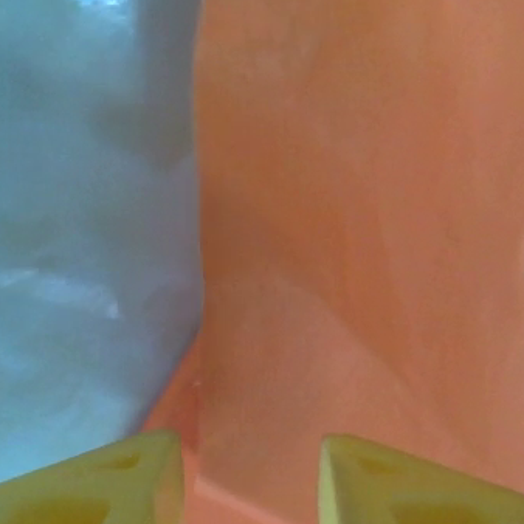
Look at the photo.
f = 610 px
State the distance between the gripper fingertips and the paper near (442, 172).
around 8.1 cm

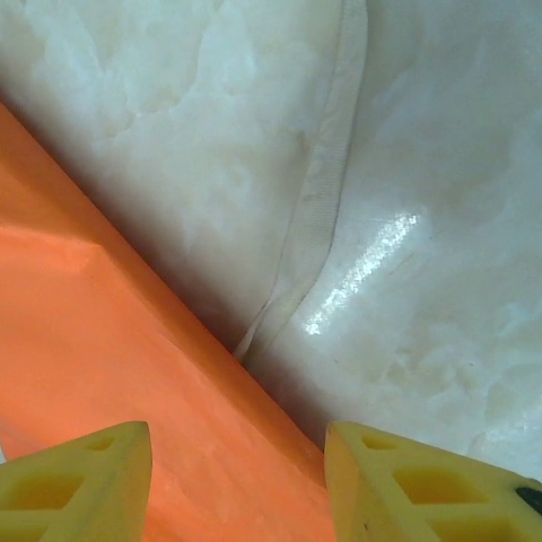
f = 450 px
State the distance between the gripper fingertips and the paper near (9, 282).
around 12.7 cm

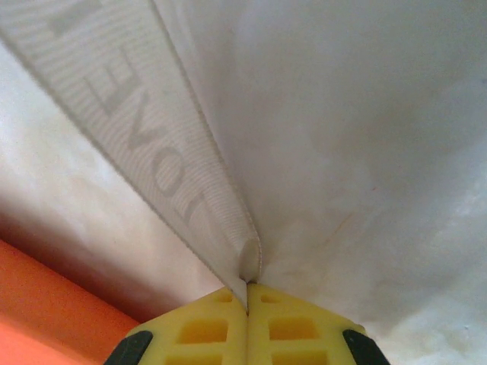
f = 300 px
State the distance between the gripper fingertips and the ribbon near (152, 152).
around 5.8 cm

